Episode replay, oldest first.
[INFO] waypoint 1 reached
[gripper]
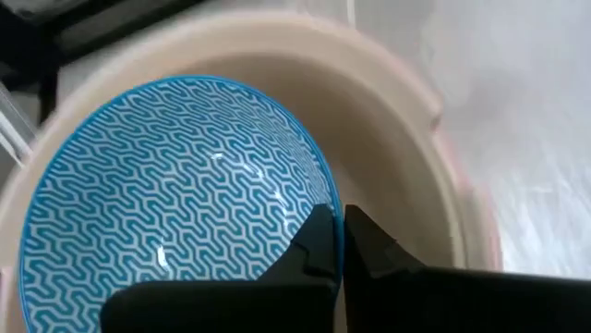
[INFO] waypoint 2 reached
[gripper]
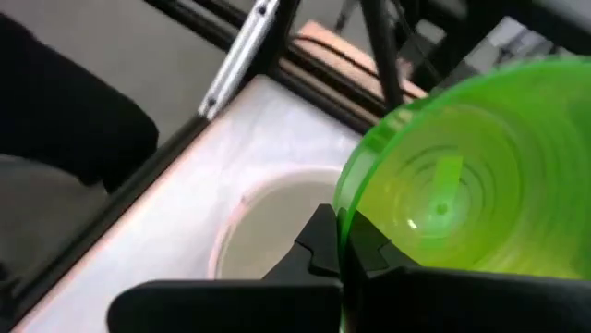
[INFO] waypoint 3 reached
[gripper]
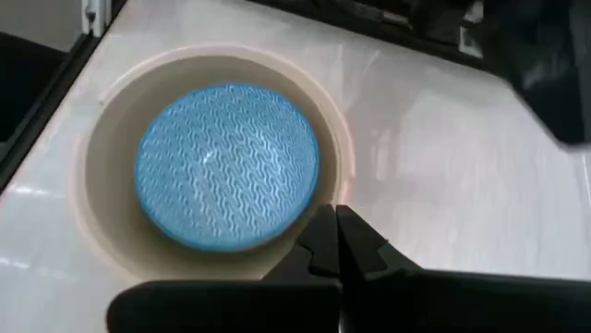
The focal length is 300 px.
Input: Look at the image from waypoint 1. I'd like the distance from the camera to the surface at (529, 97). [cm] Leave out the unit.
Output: 17
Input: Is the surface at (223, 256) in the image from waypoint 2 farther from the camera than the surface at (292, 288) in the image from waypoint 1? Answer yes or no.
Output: yes
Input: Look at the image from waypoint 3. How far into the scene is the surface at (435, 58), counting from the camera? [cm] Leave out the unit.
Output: 36
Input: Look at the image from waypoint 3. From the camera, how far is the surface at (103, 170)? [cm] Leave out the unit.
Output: 21
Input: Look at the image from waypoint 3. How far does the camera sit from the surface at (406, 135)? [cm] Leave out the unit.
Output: 32
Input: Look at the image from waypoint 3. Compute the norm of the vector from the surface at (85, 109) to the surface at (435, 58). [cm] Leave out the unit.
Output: 39
